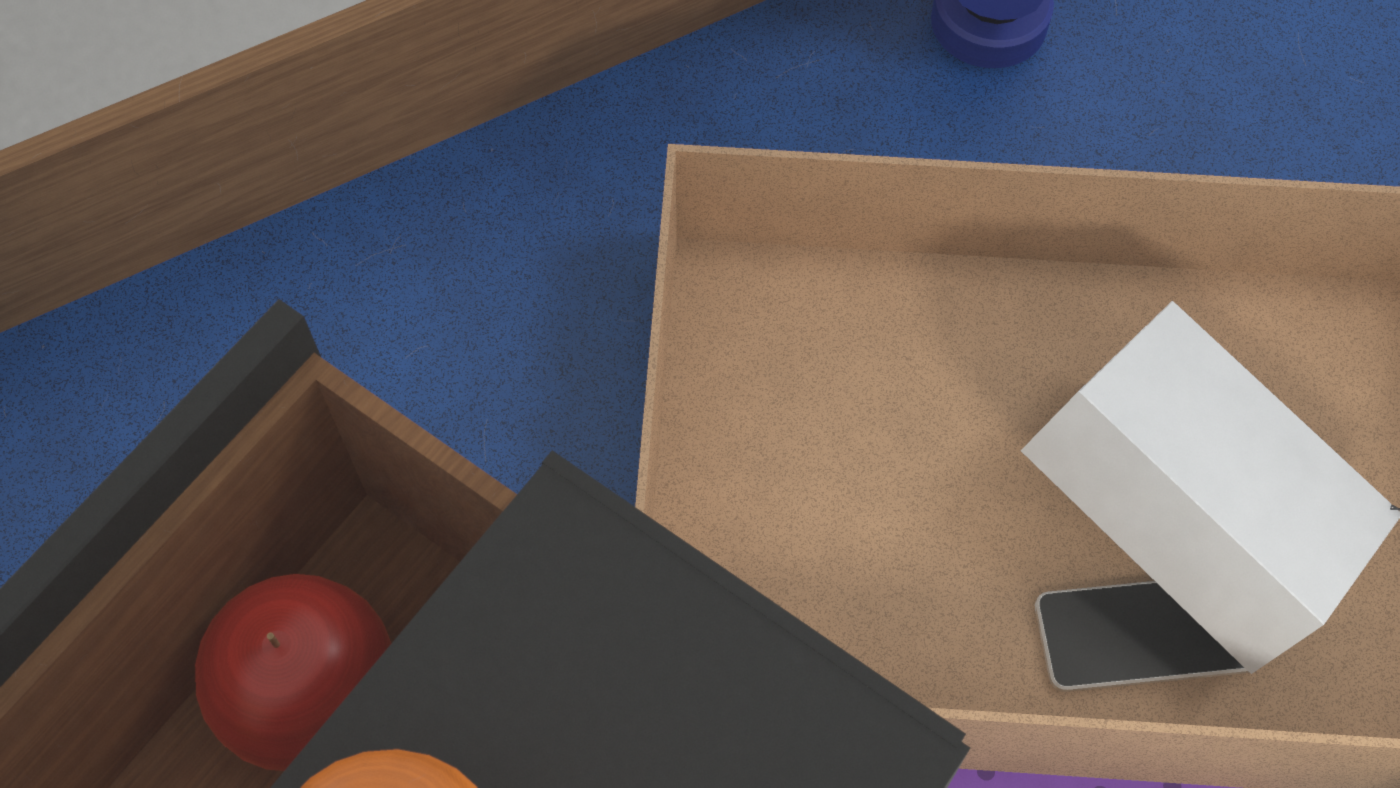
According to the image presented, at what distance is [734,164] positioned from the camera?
1.20 meters

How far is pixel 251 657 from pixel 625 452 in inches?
24.16

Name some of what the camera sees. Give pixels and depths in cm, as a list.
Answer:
- box [1214, 488]: 106.9 cm

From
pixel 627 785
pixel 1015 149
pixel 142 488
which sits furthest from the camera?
pixel 1015 149

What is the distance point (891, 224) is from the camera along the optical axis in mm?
1255

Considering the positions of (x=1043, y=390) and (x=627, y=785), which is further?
(x=1043, y=390)

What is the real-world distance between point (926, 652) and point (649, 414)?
0.831ft

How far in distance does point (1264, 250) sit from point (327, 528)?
81.2 centimetres

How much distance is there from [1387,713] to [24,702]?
89.6cm

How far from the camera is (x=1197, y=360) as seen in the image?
113.0 cm

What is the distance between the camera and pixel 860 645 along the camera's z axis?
1151 mm

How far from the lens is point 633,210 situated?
51.46 inches

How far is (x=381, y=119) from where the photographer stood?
1.27 metres

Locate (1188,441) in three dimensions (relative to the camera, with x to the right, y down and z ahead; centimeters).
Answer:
(31.4, 3.1, 108.4)

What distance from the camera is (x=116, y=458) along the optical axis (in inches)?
47.73

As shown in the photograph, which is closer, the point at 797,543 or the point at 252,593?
the point at 252,593

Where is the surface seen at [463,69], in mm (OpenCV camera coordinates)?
(-179, -245, 1274)

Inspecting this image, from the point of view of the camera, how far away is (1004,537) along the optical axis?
3.891ft
